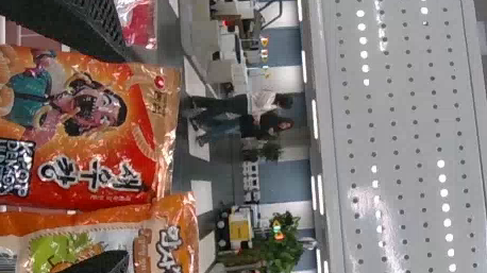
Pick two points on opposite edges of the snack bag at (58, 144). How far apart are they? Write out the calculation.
Physical span ≈ 14.4 cm
Opposite edges: (57, 207), (61, 53)
Span in pixels = √((61 - 57)² + (207 - 53)²) = 154 px
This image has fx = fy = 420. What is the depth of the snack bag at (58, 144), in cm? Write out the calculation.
Depth = focal length × physical span / span in pixels = 420 × 14.4 / 154 = 39.3 cm
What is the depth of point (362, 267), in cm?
43.6
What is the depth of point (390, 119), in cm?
45.7
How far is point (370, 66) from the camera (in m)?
0.462
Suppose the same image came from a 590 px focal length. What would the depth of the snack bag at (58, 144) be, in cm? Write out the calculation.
Depth = focal length × physical span / span in pixels = 590 × 14.4 / 154 = 55.2 cm
